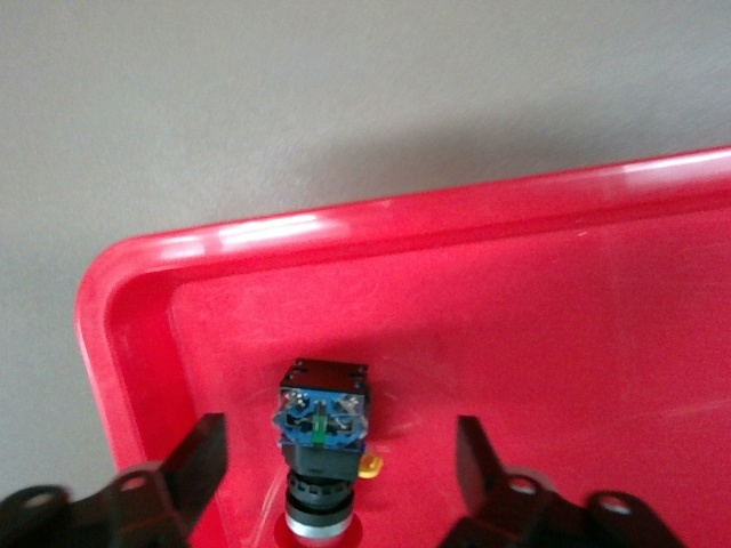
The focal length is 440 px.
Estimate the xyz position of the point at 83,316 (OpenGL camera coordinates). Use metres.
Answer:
(-0.109, -0.015, -0.168)

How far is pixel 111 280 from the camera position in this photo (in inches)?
6.53

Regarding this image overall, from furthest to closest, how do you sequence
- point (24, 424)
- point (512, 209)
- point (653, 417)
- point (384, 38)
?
point (24, 424) → point (653, 417) → point (384, 38) → point (512, 209)

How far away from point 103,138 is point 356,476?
6.80 inches

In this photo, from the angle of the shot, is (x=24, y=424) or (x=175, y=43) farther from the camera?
(x=24, y=424)

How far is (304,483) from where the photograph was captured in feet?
0.574

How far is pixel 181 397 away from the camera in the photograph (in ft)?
0.651

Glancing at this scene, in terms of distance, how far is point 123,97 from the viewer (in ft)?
0.588

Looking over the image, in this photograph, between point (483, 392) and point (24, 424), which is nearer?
point (483, 392)

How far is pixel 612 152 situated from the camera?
170 mm

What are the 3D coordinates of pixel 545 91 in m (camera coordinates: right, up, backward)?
(0.067, 0.071, -0.167)

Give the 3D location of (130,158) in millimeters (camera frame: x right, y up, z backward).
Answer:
(-100, 51, -184)

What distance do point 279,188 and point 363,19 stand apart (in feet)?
0.237

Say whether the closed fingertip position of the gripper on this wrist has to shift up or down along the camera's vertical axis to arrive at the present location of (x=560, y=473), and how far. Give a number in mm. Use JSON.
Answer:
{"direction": "down", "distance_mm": 25}

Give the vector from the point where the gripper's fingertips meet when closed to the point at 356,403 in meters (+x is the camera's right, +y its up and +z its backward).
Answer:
(0.006, 0.015, -0.004)

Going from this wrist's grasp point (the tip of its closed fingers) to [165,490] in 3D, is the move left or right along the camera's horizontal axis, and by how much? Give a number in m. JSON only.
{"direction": "left", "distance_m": 0.039}

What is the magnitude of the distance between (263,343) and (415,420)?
2.98 inches

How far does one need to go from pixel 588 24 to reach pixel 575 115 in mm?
32

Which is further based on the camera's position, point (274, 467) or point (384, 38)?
point (274, 467)

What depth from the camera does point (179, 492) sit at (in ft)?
0.384

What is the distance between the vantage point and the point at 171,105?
0.586 feet

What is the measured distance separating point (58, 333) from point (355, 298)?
14.0 cm

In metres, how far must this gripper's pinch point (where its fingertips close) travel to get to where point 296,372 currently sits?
0.035

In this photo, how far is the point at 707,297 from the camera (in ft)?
0.578

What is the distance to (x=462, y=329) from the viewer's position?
18.7cm

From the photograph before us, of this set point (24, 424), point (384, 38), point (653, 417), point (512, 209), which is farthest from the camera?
point (24, 424)

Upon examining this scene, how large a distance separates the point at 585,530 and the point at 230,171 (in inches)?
6.64
